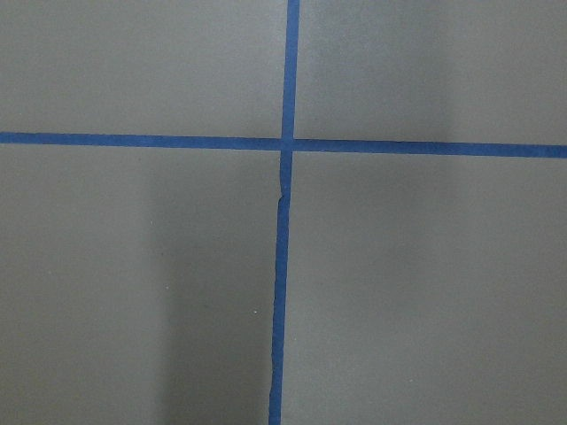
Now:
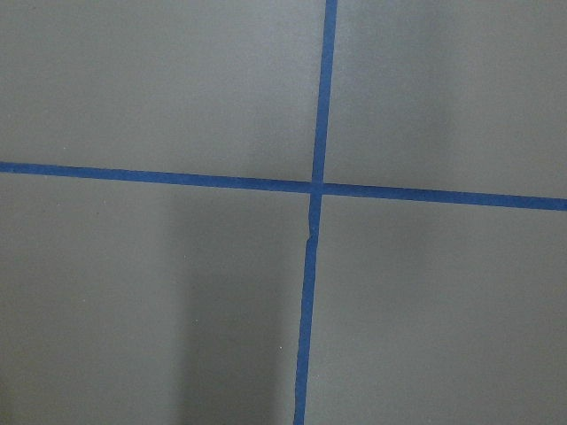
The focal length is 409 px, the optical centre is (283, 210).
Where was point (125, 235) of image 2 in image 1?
[90, 203]
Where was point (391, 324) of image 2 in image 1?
[368, 283]
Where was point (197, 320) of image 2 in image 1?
[168, 287]
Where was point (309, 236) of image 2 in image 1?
[281, 195]
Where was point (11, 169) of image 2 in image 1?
out of view
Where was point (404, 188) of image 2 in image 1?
[378, 140]
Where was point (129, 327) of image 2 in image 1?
[99, 297]
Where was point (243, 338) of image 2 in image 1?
[216, 304]
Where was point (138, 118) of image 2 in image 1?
[98, 78]
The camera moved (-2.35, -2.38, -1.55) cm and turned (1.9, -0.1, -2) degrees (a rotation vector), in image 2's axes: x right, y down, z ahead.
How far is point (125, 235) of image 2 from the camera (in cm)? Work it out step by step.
Match in image 1: (90, 203)
Lens distortion: small
With the camera's turn undone = (90, 203) rotated by (-1.9, 0.1, 2) degrees = (91, 210)
Shift in x = 91 − 125 = -34 px
Pixels from centre = 91 − 283 = -192 px
Depth = (focal length × move right − pixels from centre × move ahead) ÷ shift = (409 × (-2.35) − (-192) × (-1.55)) ÷ (-34) = (-961.15 − 297.6) ÷ (-34) = -1258.75 ÷ (-34) = 37.0 cm
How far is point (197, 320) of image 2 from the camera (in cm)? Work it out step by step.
Match in image 1: (168, 287)
Lens distortion: small
With the camera's turn undone = (168, 287) rotated by (-1.9, 0.1, 2) degrees = (165, 297)
Shift in x = 165 − 197 = -32 px
Pixels from centre = 165 − 283 = -118 px
Depth = (focal length × move right − pixels from centre × move ahead) ÷ shift = (409 × (-2.35) − (-118) × (-1.55)) ÷ (-32) = (-961.15 − 182.9) ÷ (-32) = -1144.05 ÷ (-32) = 35.8 cm
